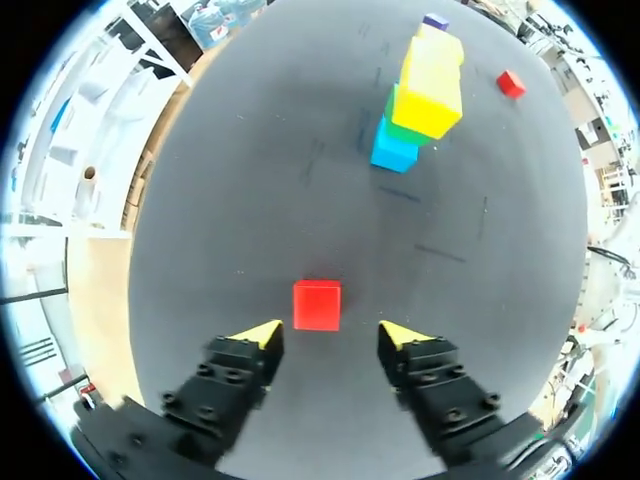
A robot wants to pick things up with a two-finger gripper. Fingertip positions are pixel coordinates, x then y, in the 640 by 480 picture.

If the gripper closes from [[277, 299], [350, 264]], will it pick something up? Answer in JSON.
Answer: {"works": true}

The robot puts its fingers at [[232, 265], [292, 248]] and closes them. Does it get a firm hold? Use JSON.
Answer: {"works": false, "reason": "misses"}

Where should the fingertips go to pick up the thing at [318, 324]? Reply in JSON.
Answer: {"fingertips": [[284, 299], [353, 301]]}

